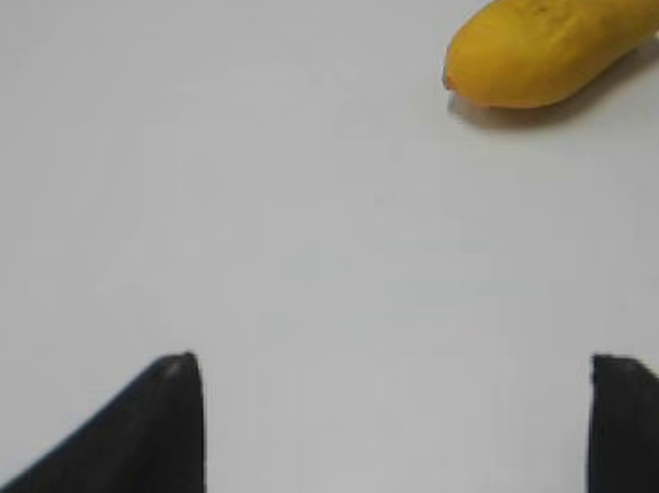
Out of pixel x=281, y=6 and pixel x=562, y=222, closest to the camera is pixel x=562, y=222.
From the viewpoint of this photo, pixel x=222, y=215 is 417 millimetres away.
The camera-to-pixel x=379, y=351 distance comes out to 363 millimetres.
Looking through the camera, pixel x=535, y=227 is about 391 millimetres away.
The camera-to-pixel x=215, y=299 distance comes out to 389 millimetres.
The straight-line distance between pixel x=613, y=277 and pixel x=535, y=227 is 41 millimetres.
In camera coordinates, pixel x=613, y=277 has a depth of 370 millimetres.
